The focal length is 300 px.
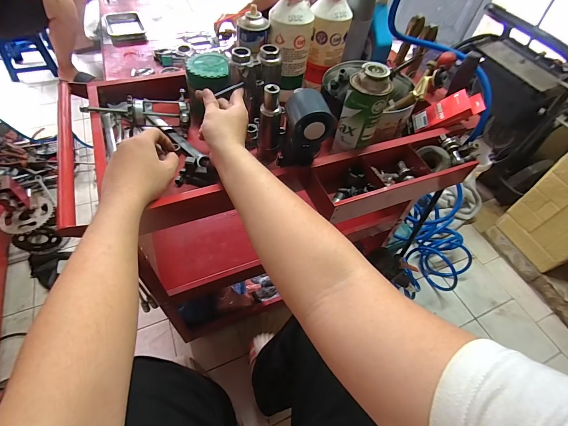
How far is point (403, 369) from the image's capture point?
0.22 meters

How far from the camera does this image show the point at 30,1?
1.55 meters

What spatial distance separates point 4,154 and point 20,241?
57.1 cm

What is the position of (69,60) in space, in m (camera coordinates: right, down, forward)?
(-1.303, -0.927, 1.768)

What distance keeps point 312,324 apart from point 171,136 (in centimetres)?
44.9

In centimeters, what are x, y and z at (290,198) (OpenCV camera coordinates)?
(0.7, -1.9, 36.7)

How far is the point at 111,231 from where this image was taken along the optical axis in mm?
320

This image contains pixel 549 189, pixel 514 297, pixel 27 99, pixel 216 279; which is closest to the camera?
pixel 216 279

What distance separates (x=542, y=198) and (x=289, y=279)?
123.0 cm

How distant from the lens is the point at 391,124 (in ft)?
1.94

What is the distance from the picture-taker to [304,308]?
307mm

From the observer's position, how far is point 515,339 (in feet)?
3.73

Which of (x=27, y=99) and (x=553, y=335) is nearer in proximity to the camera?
(x=553, y=335)

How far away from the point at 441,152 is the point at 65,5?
198.0cm

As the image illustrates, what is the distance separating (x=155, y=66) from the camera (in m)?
1.71

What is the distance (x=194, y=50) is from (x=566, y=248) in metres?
1.98

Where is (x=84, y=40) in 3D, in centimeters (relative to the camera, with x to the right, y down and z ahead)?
(-149.8, -129.7, 218.7)

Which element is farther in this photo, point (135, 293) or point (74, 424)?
point (135, 293)

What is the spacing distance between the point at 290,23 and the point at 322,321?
0.54 m

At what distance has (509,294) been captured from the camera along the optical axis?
1.24 m

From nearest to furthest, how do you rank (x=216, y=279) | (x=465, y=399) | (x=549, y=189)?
1. (x=465, y=399)
2. (x=216, y=279)
3. (x=549, y=189)

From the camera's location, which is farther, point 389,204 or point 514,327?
point 514,327

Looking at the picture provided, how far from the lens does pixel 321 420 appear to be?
0.44m
